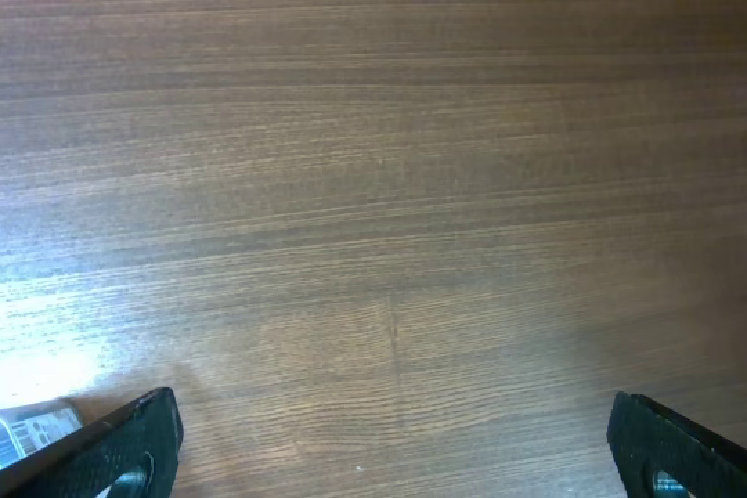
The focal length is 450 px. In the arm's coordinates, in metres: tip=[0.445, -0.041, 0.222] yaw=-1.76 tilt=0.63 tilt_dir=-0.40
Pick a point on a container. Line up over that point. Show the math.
Container: at (15, 430)
Going straight down, the gripper lands at: (358, 355)
Gap right in the picture: about -0.178 m
Gap up in the picture: about -0.035 m
Picture right, in the arm's axes = (cos(yaw), sin(yaw)) = (cos(-1.76), sin(-1.76)) = (-0.188, -0.982)
Picture up, in the arm's axes = (-sin(yaw), cos(yaw)) = (0.982, -0.188)
Move = gap right * picture right + gap up * picture up = -0.178 * (-0.188, -0.982) + (-0.035) * (0.982, -0.188) = (-0.001, 0.181) m
New position = tip + move = (0.445, -0.041) + (-0.001, 0.181) = (0.444, 0.140) m
Length of the move = sqrt((-0.001)^2 + 0.181^2) = 0.181 m
Lined up before moving (within 0.02 m)? 0.181 >= 0.02, so no
